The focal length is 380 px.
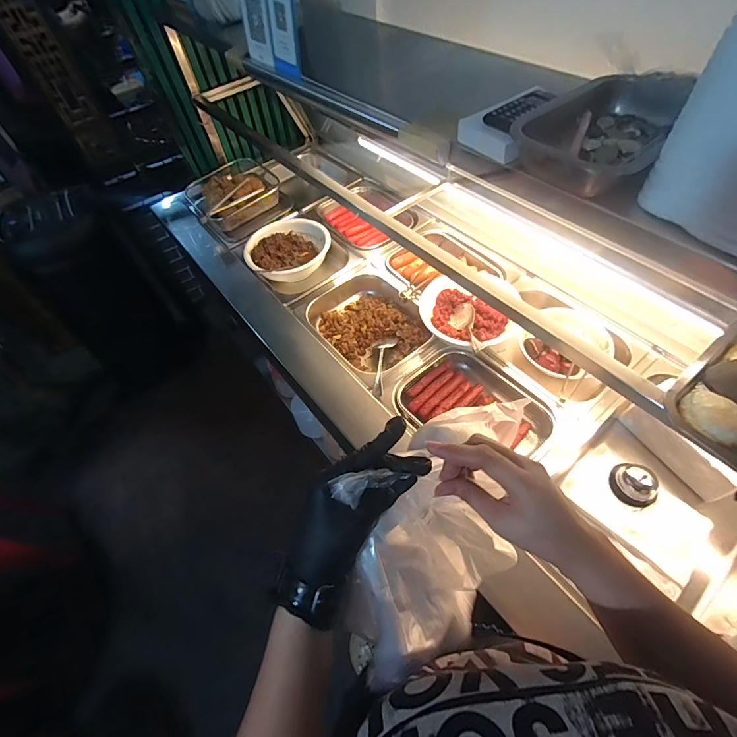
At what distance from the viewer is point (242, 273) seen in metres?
1.061

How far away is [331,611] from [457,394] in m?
0.576

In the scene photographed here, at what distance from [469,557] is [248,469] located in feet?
4.503

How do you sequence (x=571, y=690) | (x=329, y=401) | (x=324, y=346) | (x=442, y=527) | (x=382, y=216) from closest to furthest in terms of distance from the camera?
(x=571, y=690), (x=442, y=527), (x=382, y=216), (x=329, y=401), (x=324, y=346)

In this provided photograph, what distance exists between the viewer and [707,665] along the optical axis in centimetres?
29.7

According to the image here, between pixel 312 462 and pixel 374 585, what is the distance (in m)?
1.415

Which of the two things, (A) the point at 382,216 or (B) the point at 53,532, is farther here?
(B) the point at 53,532

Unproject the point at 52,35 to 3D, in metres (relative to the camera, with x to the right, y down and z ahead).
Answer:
(-1.060, -1.115, 1.279)

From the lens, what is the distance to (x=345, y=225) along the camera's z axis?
1.279 meters

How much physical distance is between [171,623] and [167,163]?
6.100 feet

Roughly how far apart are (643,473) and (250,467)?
140.1 centimetres

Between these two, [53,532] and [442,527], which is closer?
[442,527]

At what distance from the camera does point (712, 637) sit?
0.315 metres

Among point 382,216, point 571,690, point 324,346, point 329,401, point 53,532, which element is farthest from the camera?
point 53,532

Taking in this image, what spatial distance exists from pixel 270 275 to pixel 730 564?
118.7 cm

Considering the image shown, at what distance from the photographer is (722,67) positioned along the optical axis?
0.933 feet

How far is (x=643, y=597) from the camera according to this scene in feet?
1.010

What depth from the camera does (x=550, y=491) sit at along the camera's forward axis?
0.978ft

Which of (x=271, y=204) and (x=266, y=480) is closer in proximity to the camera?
(x=271, y=204)

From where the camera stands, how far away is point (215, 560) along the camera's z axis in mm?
1461

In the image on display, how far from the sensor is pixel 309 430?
1.455 meters

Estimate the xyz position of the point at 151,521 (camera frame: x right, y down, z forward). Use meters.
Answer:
(-0.861, 0.608, 1.513)

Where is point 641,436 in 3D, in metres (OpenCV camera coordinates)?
(0.555, 0.139, 0.777)
